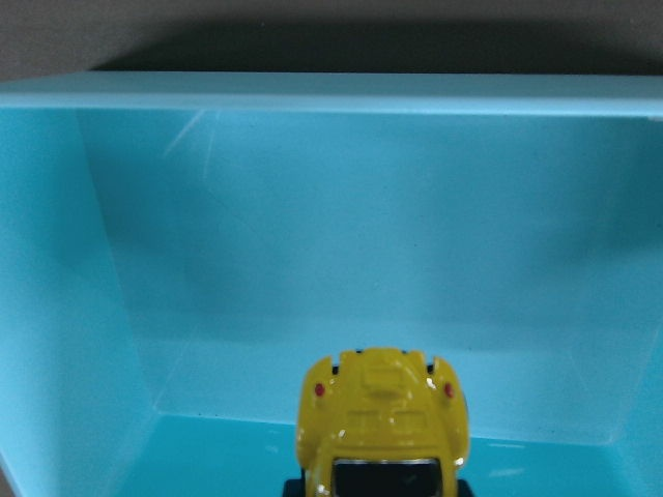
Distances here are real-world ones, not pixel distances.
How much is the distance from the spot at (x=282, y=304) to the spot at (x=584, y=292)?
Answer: Approximately 16.3 cm.
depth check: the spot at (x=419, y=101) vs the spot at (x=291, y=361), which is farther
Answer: The spot at (x=291, y=361) is deeper.
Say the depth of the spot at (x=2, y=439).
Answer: 20.5 cm or so.
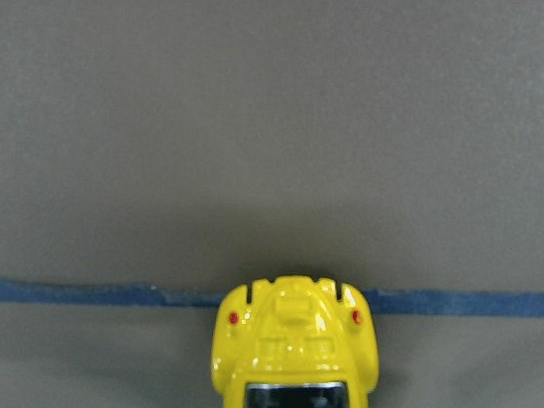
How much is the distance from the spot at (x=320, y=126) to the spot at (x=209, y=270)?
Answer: Approximately 5.3 cm.
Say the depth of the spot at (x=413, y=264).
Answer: 13.1 cm or so.
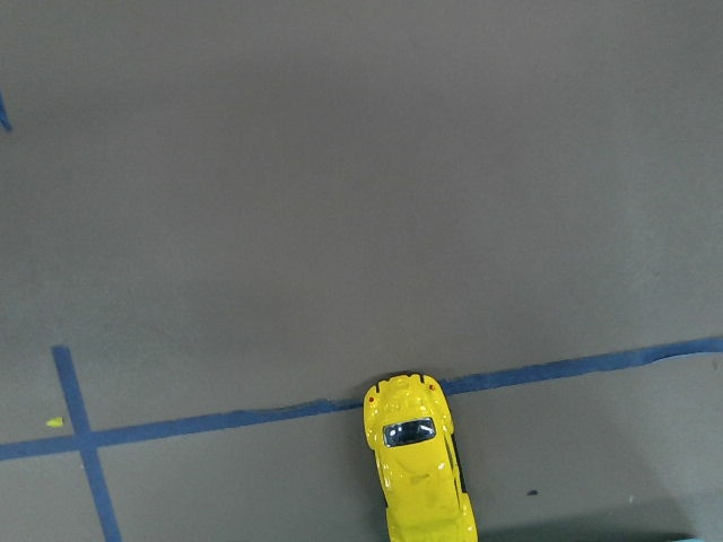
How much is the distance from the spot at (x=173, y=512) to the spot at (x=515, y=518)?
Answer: Approximately 20.0 cm.
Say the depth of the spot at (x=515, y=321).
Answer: 28.5 cm or so.
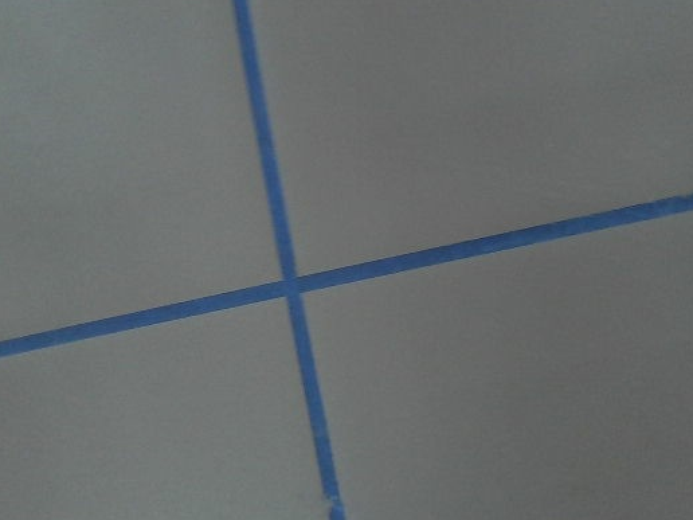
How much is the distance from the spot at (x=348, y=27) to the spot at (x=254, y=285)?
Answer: Approximately 16.5 cm.
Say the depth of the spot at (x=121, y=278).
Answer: 39.8 cm or so.
